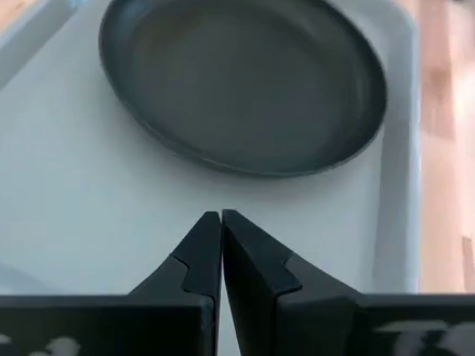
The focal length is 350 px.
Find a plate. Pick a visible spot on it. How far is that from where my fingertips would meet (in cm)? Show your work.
Where the fingertips would meet: at (219, 226), depth ≈ 11.0 cm
Plate: at (243, 64), depth ≈ 33.4 cm
Ahead = object depth - fingertip depth = 33.4 - 11.0 = 22.4 cm
Right of the fingertips ≈ 4.4 cm
Down from the fingertips ≈ -11.5 cm
Distance = √(ahead² + right² + down²) = √(22.4² + 4.4² + (-11.5)²) = 25.6 cm
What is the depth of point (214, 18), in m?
0.350
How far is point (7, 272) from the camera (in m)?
0.218
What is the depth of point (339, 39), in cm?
34.0
